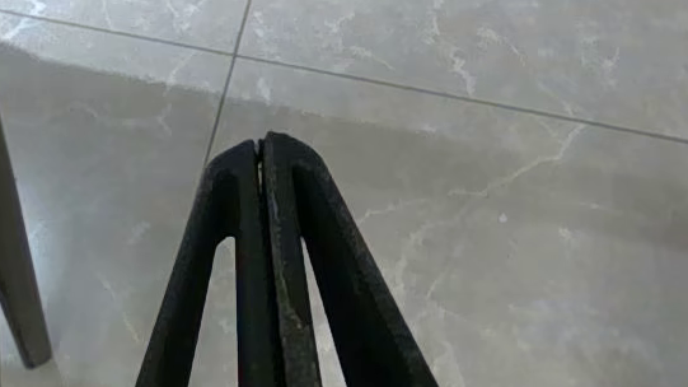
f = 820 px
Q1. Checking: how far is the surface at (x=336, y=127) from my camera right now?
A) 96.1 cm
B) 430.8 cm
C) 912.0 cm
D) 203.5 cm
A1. A

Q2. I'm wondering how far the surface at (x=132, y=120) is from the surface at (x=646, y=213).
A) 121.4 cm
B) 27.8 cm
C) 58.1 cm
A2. C

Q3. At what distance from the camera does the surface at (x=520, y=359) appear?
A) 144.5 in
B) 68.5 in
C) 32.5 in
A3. C

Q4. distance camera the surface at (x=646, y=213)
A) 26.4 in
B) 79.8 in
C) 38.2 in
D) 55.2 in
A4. C

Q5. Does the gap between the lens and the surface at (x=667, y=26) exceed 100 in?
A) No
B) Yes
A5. A

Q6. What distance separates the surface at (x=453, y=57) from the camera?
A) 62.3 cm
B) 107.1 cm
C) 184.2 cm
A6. B

